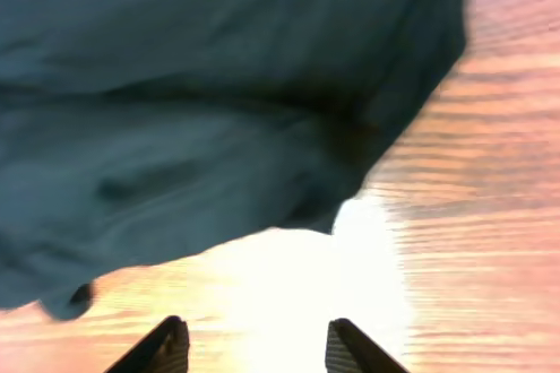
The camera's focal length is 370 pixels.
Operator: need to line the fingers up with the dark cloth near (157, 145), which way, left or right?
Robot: left
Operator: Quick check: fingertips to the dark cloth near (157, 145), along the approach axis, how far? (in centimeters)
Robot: approx. 11.4 centimetres
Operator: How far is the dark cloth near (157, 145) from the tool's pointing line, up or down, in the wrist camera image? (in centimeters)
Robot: up by 1.9 centimetres
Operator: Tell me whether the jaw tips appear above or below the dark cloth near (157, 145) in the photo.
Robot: below
